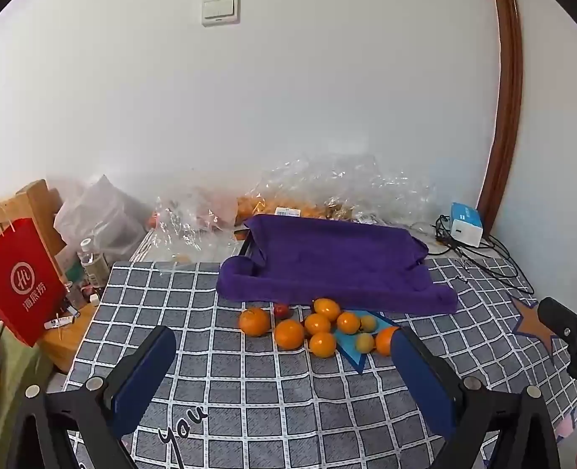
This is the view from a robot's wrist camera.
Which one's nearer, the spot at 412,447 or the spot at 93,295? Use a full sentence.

Of the spot at 412,447 and the spot at 93,295, the lower depth value goes to the spot at 412,447.

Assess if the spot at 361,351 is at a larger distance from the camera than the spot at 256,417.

yes

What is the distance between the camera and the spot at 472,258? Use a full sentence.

The z-distance from the camera to the spot at 472,258 is 0.50 m.

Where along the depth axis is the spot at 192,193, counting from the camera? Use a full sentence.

From where the picture was taken, the spot at 192,193 is about 0.52 m away.

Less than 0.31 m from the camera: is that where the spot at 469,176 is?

no

